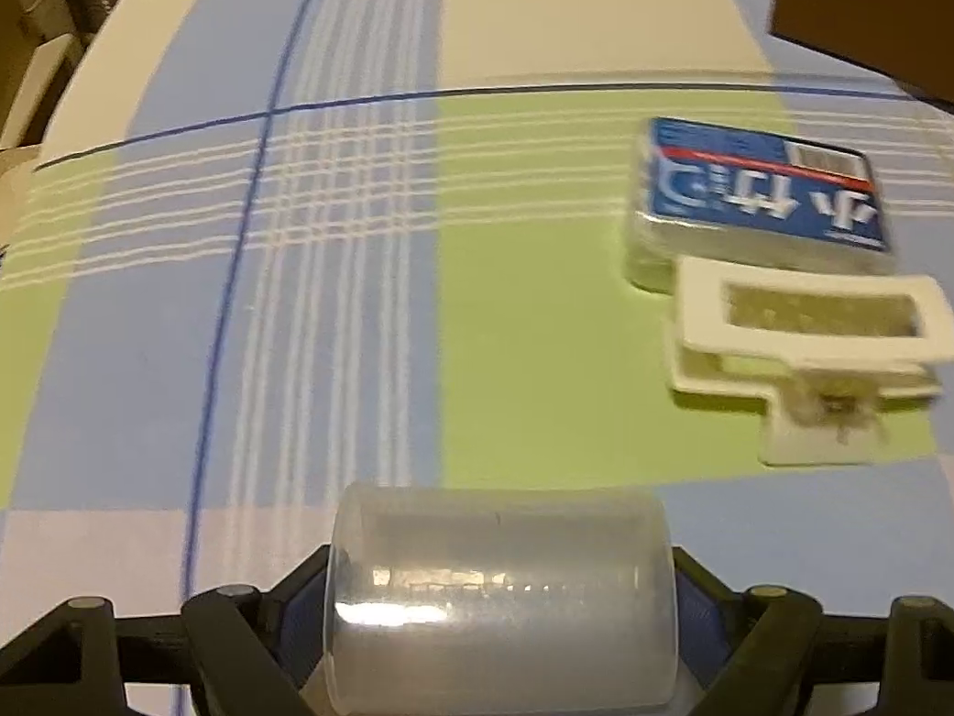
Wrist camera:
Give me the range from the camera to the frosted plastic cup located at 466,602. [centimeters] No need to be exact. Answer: 12
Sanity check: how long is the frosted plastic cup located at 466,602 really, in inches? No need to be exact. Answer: 3
